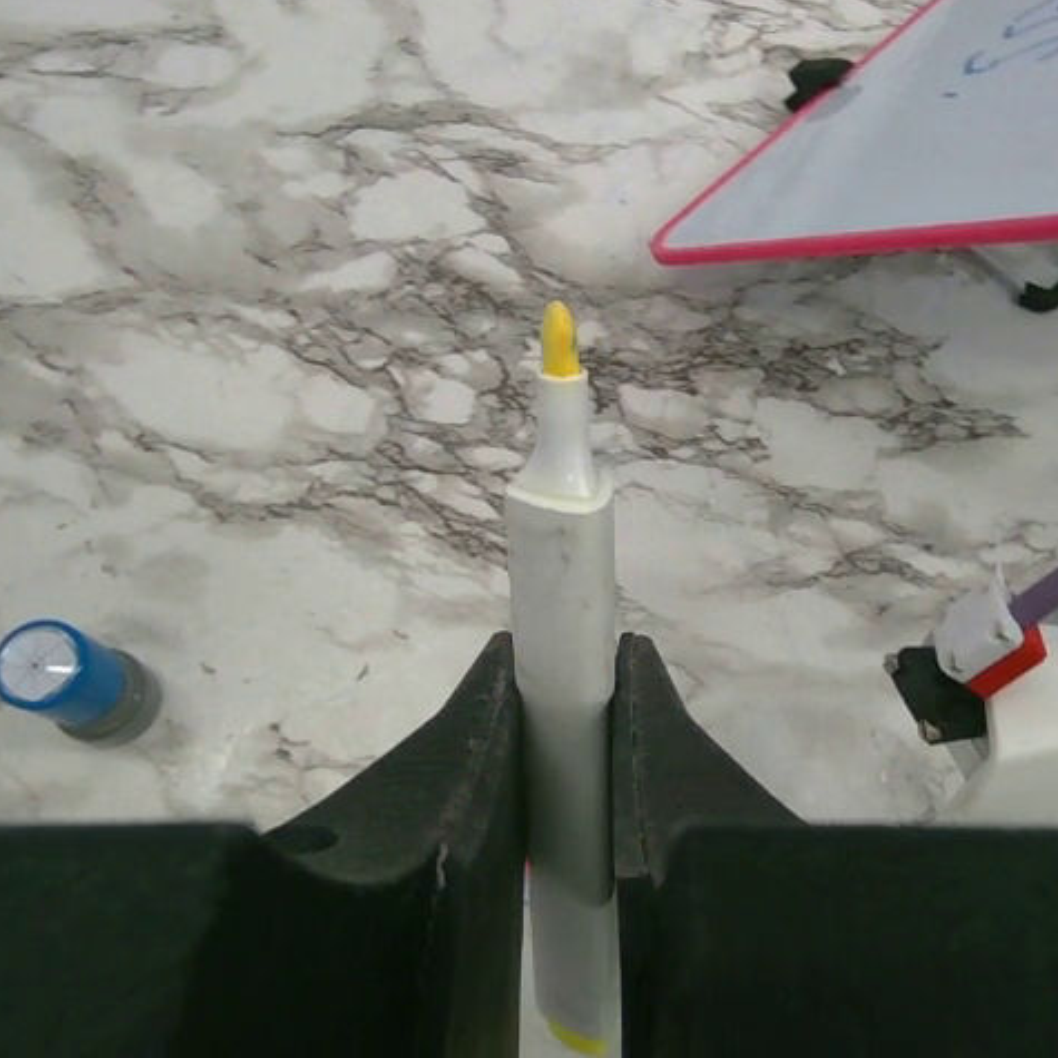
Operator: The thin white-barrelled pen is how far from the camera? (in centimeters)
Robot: 10.4 centimetres.
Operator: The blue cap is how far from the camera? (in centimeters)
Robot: 28.2 centimetres.
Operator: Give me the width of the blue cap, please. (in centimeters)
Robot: 2.6 centimetres.
